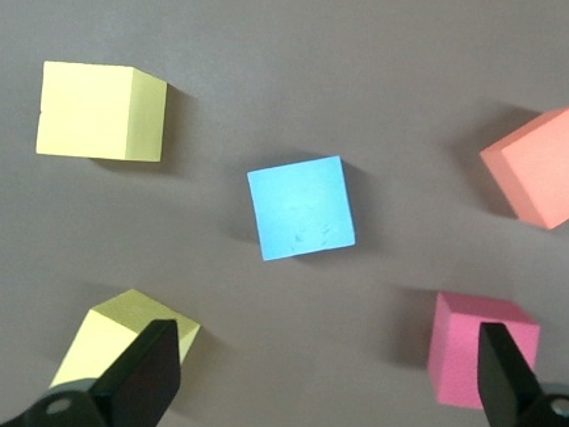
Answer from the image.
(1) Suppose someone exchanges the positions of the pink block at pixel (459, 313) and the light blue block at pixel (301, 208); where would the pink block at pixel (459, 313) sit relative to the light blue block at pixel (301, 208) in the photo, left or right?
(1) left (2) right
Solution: 1
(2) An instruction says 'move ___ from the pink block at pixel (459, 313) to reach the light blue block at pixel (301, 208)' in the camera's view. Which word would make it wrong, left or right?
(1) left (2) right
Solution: 2
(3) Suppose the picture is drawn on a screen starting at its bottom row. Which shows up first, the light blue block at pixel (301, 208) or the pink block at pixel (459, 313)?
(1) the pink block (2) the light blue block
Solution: 1
